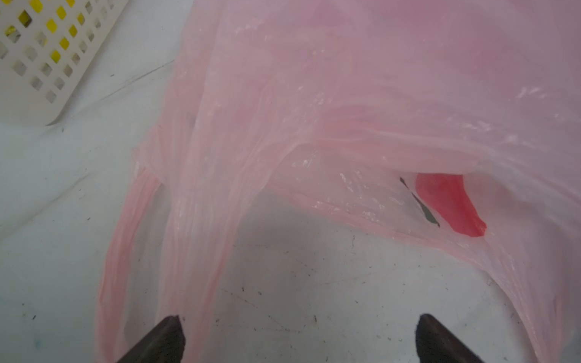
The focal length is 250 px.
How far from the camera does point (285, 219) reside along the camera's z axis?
158 millimetres

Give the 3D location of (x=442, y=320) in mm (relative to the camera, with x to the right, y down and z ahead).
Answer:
(85, 73, 144)

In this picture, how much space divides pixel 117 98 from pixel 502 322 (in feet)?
0.92

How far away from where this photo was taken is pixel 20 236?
15.2 centimetres

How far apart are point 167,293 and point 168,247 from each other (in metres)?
0.02

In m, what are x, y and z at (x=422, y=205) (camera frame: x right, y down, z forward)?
(0.084, 0.014, 0.164)

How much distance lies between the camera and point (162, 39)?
0.20 m

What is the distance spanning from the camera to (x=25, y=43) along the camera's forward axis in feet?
0.47

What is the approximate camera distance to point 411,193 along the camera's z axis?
0.17 meters

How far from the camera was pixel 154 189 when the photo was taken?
0.16 meters

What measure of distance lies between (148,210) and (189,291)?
54 millimetres

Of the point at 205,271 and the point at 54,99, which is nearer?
the point at 205,271

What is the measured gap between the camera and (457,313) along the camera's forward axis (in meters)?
0.14

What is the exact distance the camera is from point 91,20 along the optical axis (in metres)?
0.18

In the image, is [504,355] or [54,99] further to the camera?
[54,99]

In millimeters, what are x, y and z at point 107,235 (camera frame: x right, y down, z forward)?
(-111, 31, 153)

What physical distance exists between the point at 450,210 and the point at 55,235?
0.803ft

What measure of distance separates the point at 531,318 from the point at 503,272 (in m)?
0.03

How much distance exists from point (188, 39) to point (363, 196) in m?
0.17

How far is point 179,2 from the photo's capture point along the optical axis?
0.698 ft

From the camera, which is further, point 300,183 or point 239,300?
point 300,183
